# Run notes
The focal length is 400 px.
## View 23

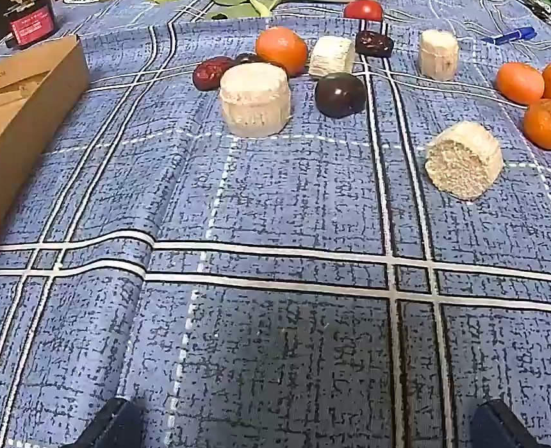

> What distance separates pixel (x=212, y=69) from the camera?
around 22.4 cm
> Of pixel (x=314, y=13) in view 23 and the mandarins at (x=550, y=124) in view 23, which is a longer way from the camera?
pixel (x=314, y=13) in view 23
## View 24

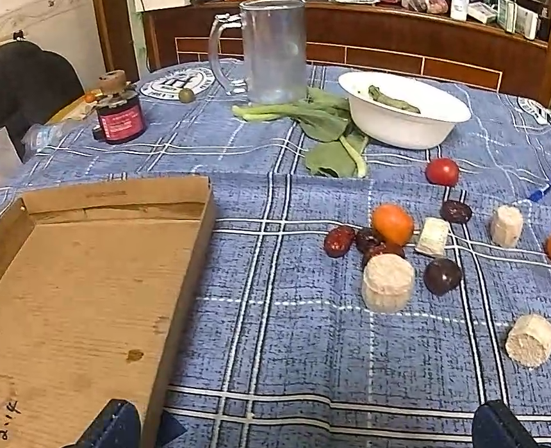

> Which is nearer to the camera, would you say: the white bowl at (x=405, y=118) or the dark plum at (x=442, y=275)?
the dark plum
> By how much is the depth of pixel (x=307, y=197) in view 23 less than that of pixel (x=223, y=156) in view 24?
25.7 cm
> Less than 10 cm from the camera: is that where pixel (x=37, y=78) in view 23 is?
no
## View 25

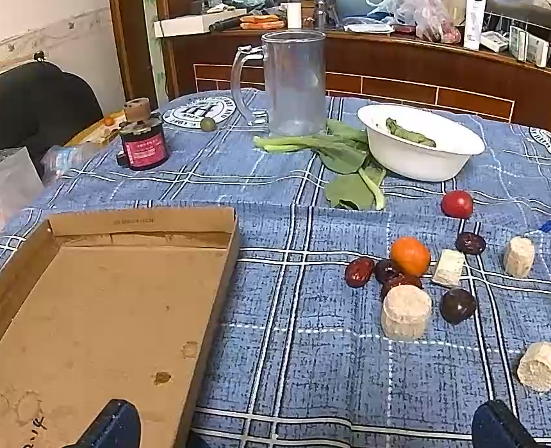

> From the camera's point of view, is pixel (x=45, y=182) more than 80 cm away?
yes
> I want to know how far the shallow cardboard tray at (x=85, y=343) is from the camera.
around 26.2 cm
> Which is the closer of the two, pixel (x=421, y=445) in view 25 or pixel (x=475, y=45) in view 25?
pixel (x=421, y=445) in view 25
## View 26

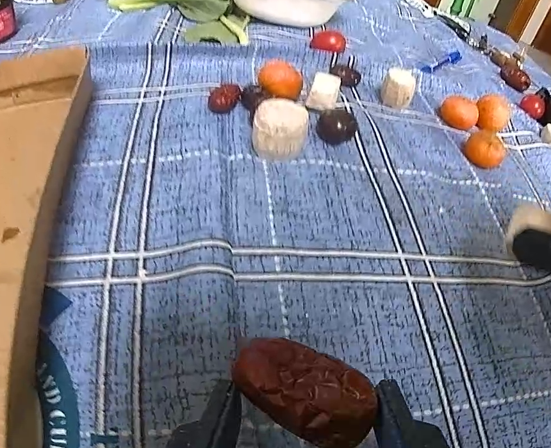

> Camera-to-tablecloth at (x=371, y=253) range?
around 20.7 cm
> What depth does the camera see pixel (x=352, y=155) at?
around 26.1 cm
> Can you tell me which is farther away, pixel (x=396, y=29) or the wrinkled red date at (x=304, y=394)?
pixel (x=396, y=29)
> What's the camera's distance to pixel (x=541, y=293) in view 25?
around 27.7 cm
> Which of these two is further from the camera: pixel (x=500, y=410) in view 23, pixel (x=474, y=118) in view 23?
pixel (x=474, y=118) in view 23
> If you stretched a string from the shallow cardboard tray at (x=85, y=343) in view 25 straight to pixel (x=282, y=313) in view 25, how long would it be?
around 15.3 cm
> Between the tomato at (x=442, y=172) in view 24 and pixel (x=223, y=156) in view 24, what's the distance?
around 22.6 cm
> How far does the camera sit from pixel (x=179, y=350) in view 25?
around 25.4 cm
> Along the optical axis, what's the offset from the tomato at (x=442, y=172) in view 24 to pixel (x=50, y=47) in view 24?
around 93.3 cm
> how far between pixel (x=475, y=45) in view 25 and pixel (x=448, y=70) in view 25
around 10.5 cm
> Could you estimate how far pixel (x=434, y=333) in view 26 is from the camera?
around 17.9 cm
